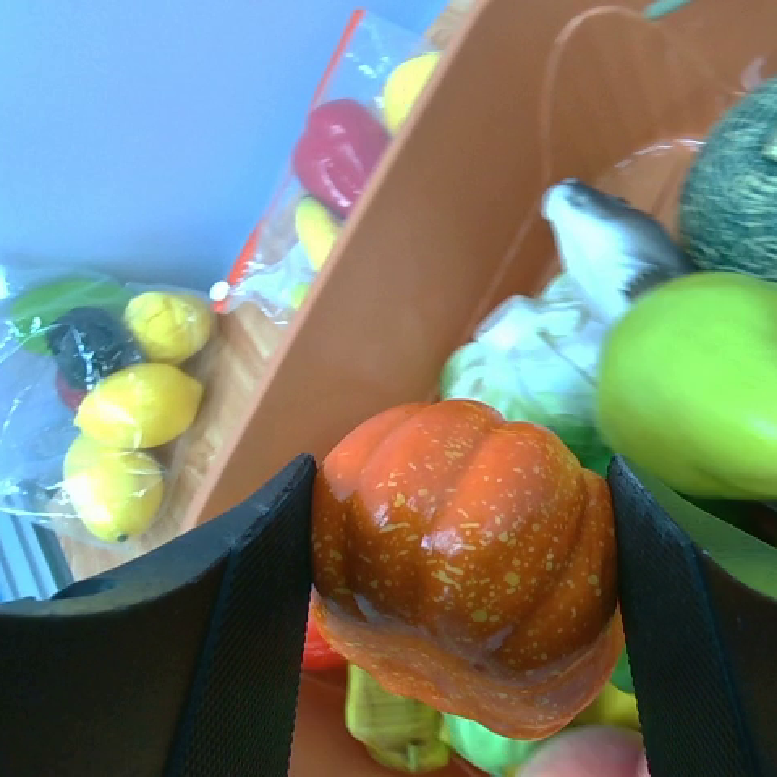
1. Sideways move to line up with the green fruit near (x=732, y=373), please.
Right 6.7 cm
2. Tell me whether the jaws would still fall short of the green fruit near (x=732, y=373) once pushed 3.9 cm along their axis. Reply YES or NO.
NO
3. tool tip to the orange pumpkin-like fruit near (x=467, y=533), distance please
4.5 cm
